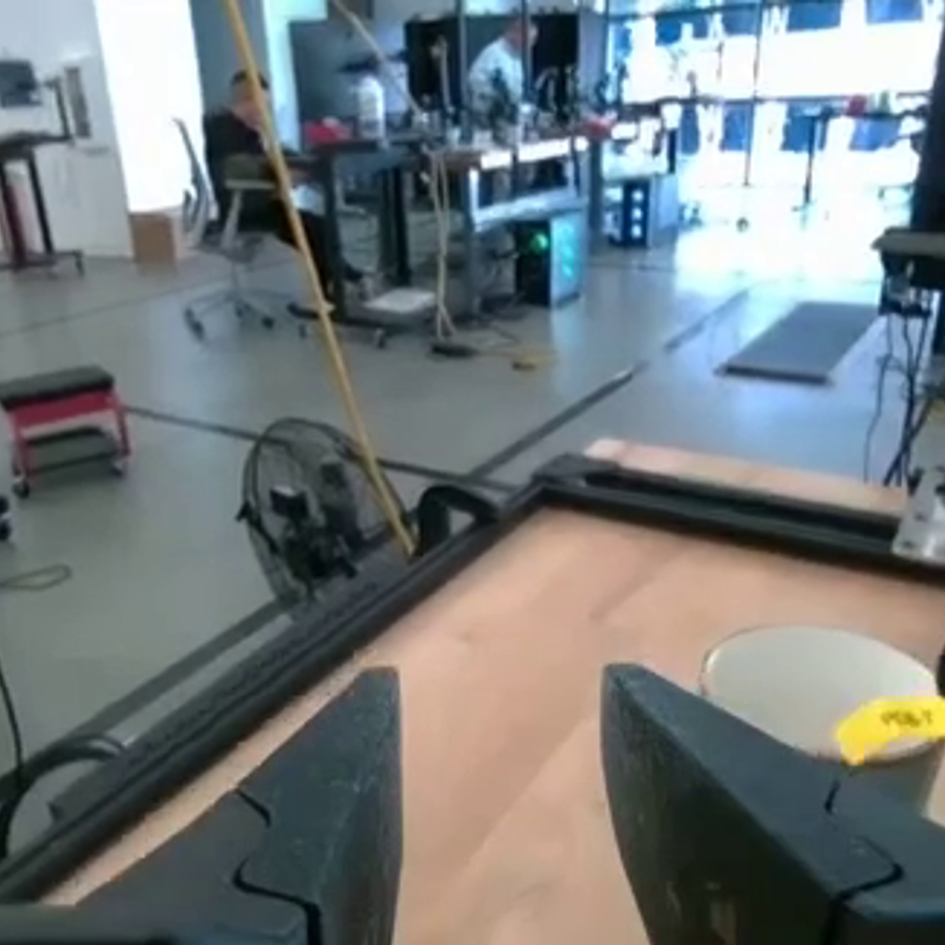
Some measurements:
Question: How far forward of the tool tip is the yellow tag @ column 917, row 714, along the tool axis? No need to be exact.
Answer: 21cm.

Question: To line the tool tip up with the yellow tag @ column 917, row 714, do you move up or down in the image?
Answer: Down.

Question: Where is the yellow tag @ column 917, row 714 left-right relative to the gripper fingers, and how far? No need to be exact.
Answer: 18cm right.

